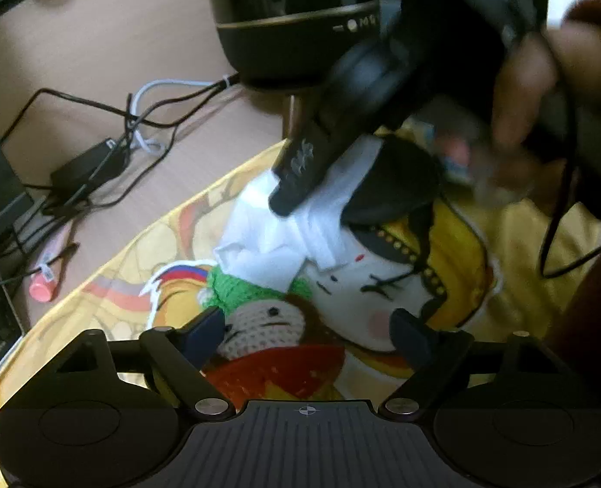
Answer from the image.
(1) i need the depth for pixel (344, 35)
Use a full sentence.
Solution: In this image, the depth of pixel (344, 35) is roughly 278 millimeters.
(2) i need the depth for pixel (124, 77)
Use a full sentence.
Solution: Pixel (124, 77) appears at a camera distance of 364 millimeters.
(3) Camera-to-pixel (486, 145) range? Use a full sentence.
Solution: In this image, the depth of pixel (486, 145) is roughly 115 millimeters.
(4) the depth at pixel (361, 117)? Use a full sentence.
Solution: From the viewpoint of this photo, pixel (361, 117) is 102 millimeters away.
